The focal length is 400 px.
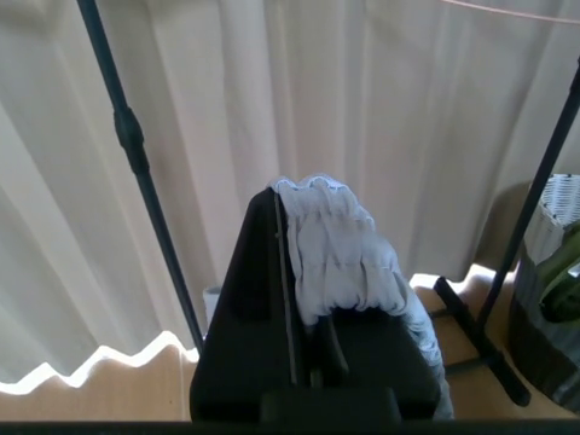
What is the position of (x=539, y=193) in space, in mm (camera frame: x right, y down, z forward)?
(494, -47, 812)

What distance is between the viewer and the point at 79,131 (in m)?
0.598

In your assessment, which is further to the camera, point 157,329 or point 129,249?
point 157,329

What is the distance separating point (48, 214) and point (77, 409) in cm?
67.4

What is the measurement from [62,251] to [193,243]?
27.0 cm

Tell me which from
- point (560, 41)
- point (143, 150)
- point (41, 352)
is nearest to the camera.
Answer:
point (143, 150)

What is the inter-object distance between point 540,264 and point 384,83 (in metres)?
0.473

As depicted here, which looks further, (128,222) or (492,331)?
(492,331)

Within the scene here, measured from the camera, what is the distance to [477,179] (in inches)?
36.20

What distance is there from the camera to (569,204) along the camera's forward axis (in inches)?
37.55

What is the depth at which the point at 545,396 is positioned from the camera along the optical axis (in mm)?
1026

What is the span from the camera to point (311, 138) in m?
0.736

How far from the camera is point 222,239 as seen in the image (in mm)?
826

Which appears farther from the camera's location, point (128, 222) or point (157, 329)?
point (157, 329)

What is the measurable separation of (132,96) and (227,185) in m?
0.251

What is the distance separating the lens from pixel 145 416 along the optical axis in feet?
3.389

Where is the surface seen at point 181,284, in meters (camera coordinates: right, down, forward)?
(-0.214, 0.132, 0.756)

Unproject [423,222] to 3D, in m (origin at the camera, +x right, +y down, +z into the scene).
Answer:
(0.319, 0.013, 0.971)

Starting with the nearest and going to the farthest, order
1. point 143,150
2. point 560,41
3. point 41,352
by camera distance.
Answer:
point 143,150
point 560,41
point 41,352

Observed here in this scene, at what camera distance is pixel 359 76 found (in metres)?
0.685

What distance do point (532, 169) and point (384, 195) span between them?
36.2 cm

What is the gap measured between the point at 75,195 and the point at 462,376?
3.431 feet

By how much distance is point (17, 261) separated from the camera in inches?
28.87
